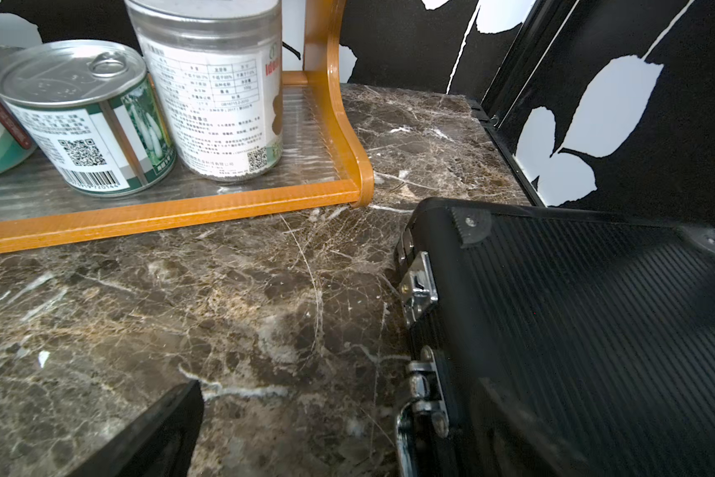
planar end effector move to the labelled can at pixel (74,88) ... 146 millimetres left / 86 millimetres up
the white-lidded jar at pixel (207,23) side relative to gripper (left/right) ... left
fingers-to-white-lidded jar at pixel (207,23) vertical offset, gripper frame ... 113 millimetres up
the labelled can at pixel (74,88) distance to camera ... 156 millimetres
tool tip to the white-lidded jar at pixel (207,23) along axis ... 105 millimetres
